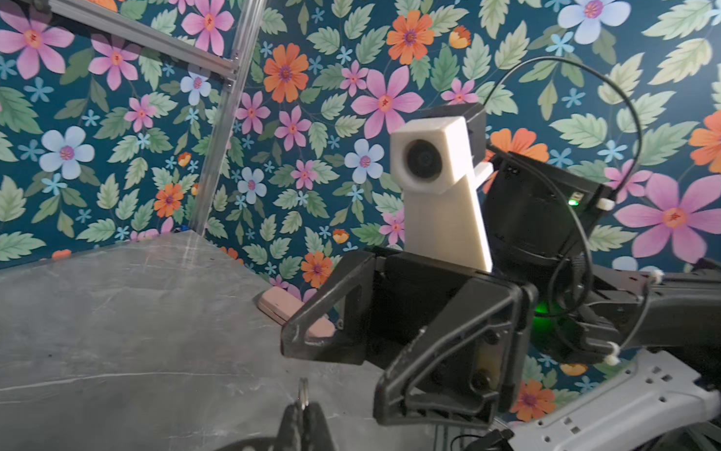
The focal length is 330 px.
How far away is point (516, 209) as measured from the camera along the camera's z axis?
0.242m

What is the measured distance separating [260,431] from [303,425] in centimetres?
43.6

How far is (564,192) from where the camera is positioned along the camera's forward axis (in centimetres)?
23.8

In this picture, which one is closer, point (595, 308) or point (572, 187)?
point (572, 187)

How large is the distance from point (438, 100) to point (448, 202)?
0.539 metres

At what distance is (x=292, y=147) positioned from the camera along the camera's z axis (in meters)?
0.774

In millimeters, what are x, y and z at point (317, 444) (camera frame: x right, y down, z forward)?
(-10, 47, 73)

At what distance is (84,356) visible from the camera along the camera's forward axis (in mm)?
390

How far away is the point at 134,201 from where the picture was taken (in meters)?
0.653

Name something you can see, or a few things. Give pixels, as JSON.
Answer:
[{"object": "pink block", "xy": [292, 309]}]

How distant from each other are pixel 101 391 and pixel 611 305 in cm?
54.3

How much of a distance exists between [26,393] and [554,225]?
1.815 ft

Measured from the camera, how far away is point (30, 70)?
15.97 inches

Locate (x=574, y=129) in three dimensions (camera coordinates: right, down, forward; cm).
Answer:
(35.0, -15.0, 62.5)

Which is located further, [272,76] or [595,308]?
[272,76]

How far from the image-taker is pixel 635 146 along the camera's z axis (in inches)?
23.90

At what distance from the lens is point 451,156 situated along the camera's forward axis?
0.170 meters

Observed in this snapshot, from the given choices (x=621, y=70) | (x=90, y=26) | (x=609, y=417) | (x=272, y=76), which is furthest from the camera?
(x=272, y=76)
